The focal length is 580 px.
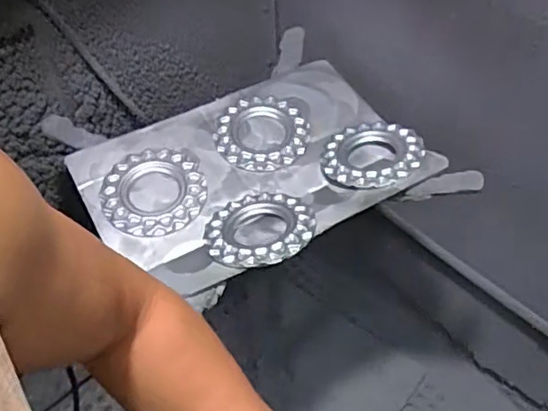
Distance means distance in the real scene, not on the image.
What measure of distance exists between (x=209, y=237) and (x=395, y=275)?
30.26 inches

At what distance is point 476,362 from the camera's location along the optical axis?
1.460 metres

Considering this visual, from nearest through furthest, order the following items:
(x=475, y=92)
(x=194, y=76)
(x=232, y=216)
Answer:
(x=232, y=216) → (x=475, y=92) → (x=194, y=76)

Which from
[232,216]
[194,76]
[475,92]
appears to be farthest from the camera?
[194,76]

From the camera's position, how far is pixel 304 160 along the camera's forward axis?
999 mm

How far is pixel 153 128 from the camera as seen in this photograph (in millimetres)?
1046

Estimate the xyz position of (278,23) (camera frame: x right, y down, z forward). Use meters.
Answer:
(0.011, -0.446, 1.429)

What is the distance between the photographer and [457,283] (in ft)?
4.587

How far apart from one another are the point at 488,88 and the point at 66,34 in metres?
0.826

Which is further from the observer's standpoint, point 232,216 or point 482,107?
point 482,107

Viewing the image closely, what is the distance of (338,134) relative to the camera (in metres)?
1.023

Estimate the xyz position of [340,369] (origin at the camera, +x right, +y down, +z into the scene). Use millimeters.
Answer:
(172, 425, 1509)

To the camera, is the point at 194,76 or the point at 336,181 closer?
the point at 336,181

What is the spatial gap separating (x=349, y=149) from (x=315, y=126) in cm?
8.3

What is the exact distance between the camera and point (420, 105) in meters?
1.292

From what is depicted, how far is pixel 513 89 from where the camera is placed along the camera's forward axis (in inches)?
43.99

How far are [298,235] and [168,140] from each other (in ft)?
1.095

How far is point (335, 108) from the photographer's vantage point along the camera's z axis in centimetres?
109.9

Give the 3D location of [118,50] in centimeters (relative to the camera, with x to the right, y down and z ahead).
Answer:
(-31.8, -31.8, 119.5)

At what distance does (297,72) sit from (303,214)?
369 millimetres

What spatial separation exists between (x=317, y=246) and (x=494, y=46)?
71.1cm

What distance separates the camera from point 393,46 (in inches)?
47.31

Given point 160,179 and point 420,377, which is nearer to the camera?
point 160,179
